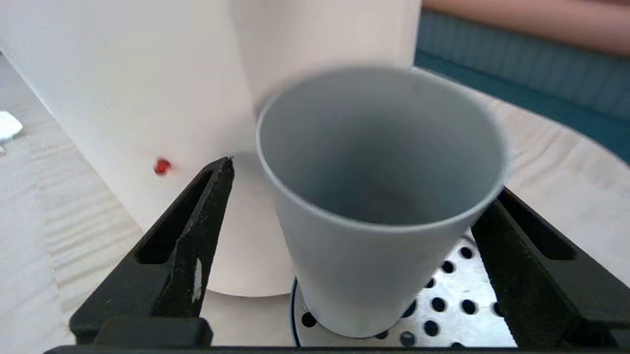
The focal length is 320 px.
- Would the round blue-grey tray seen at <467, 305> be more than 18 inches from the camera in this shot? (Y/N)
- N
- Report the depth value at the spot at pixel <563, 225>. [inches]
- 10.6 inches
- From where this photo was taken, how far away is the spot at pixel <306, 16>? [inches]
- 4.4 inches
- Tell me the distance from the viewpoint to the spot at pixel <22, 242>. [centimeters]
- 30.7 centimeters
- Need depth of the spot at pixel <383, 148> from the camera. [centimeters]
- 14.2 centimeters
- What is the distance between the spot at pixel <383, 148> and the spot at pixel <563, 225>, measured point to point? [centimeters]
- 22.5 centimeters
